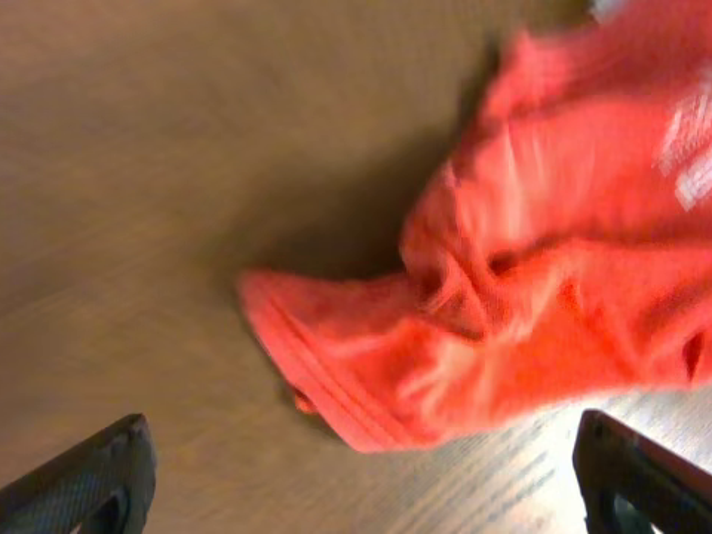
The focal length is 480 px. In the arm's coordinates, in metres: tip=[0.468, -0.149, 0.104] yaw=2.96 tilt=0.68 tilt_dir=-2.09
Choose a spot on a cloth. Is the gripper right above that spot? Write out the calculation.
Cloth: pixel (622, 242)
Going straight down, the gripper lands at: (297, 395)
Offset right in the picture: about 0.166 m
Offset up in the picture: about 0.074 m
Picture right, in the arm's axes = (cos(yaw), sin(yaw)) = (cos(2.96), sin(2.96)) = (-0.984, 0.181)
Picture up, in the arm's axes = (-sin(yaw), cos(yaw)) = (-0.181, -0.984)
Move = offset right * picture right + offset up * picture up = 0.166 * (-0.984, 0.181) + 0.074 * (-0.181, -0.984) = (-0.177, -0.043) m
Target = tip + move = (0.468, -0.149) + (-0.177, -0.043) = (0.291, -0.192) m
Length of the move = sqrt((-0.177)^2 + (-0.043)^2) = 0.182 m
Lined up (within 0.02 m)? 0.182 >= 0.02, so no
